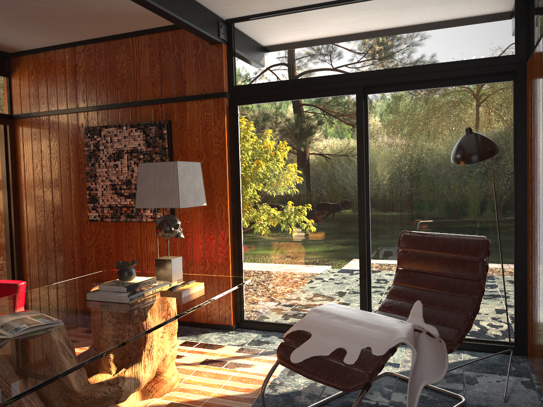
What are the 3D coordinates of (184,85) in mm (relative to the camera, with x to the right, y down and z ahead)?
(-737, -1002, 3974)

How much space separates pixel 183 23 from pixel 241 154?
1108 millimetres

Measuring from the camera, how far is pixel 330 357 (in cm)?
215

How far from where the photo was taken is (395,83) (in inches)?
135

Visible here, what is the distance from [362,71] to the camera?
350cm

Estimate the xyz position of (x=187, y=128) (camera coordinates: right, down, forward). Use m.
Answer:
(-0.71, -0.64, 3.98)

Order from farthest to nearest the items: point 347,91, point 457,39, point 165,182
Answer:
point 347,91
point 457,39
point 165,182

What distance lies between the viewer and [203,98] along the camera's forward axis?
12.8ft

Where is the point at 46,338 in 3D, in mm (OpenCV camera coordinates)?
(-887, 535, 1858)

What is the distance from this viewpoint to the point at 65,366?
5.12 feet

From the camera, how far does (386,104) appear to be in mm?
3495

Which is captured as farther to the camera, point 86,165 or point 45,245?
point 45,245

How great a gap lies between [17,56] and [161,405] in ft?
12.4

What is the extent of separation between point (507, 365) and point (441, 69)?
203 centimetres

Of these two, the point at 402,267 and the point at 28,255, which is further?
the point at 28,255

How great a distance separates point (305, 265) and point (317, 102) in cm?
129

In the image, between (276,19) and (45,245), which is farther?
(45,245)

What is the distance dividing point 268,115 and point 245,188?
0.62 metres

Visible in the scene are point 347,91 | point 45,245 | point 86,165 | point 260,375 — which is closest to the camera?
point 260,375

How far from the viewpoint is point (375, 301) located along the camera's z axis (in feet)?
11.8

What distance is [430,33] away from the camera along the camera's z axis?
3.32m

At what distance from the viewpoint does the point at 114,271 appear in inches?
129

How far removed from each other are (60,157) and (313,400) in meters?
3.32
